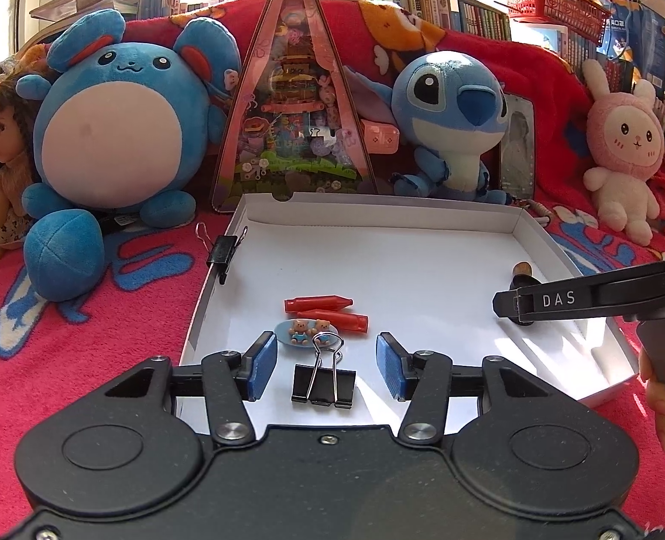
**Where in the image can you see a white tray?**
(416, 256)

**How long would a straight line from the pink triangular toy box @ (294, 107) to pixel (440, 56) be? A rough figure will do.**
Approximately 17 cm.

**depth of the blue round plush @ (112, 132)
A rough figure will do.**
Approximately 21 cm.

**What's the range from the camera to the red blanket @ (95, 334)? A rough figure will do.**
Approximately 18 cm.

